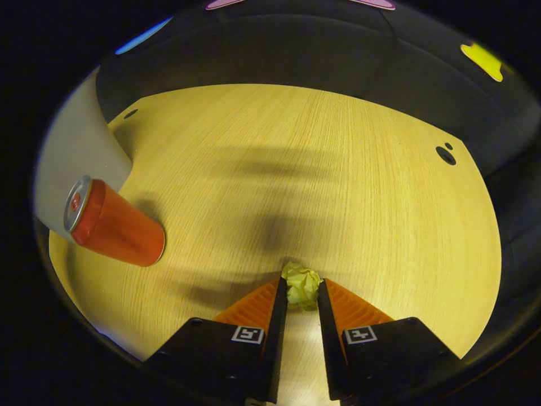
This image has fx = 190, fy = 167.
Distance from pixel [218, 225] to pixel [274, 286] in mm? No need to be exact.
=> About 91 millimetres.
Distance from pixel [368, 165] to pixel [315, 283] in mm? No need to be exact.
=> About 182 millimetres.
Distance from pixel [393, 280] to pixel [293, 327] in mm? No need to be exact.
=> About 112 millimetres.
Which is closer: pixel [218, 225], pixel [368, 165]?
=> Pixel [218, 225].
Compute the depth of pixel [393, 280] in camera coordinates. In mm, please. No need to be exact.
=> About 136 millimetres.
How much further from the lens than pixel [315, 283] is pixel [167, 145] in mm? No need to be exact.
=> About 138 millimetres.
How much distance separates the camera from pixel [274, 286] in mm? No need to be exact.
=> About 123 millimetres.
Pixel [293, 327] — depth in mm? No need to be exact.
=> About 123 millimetres.
